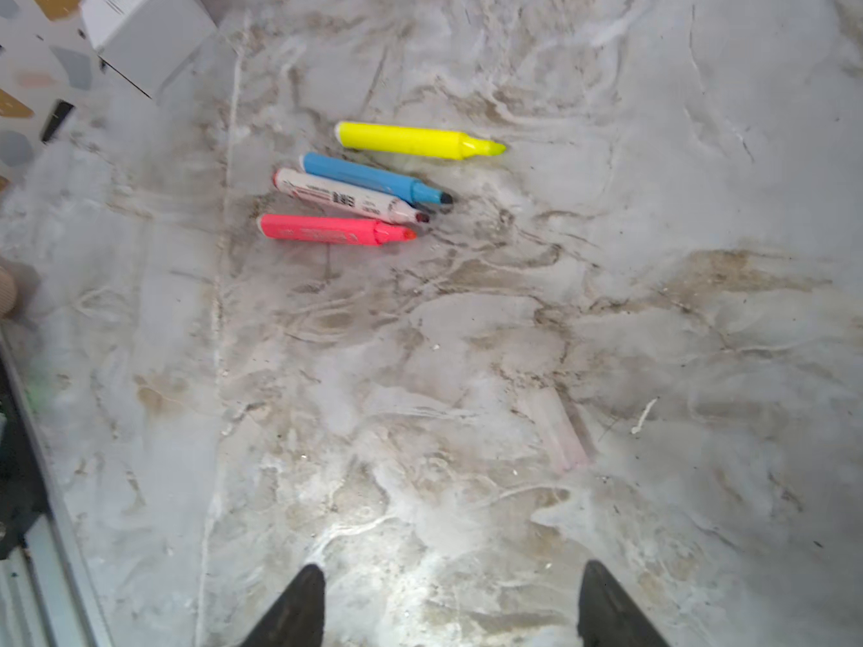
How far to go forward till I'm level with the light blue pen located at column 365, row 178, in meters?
0.227 m
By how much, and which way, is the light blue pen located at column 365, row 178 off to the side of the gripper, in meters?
left 0.058 m
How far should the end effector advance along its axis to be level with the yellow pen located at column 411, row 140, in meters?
0.235 m
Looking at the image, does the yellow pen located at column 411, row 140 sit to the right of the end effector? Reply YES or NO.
NO
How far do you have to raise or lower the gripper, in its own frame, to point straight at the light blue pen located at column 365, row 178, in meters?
up 0.050 m
